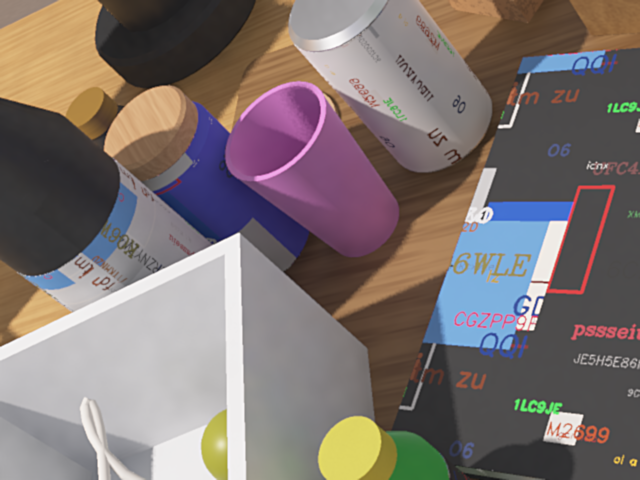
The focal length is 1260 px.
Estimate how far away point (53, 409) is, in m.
0.698
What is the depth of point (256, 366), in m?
0.568
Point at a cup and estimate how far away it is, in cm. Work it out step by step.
Position in the image: (318, 175)
Edge pixels: (246, 110), (397, 220)
Size in pixels = √((397 − 246)² + (220 − 110)²) = 187 px
Physical size ≈ 10.7 cm
Distance = focal length × physical size ÷ size in pixels = 1260 × 10.7 ÷ 187 = 72.1 cm
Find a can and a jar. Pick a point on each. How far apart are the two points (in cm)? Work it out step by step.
Can: pixel (396, 77), depth ≈ 66.8 cm
Jar: pixel (198, 173), depth ≈ 68.6 cm
Gap in the image plane ≈ 11.8 cm
Depth gap = 68.6 − 66.8 = 1.8 cm
Distance = √(gap in the image plane² + depth gap²) = √(11.8² + 1.8²) = 11.9 cm
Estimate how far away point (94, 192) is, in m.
0.613
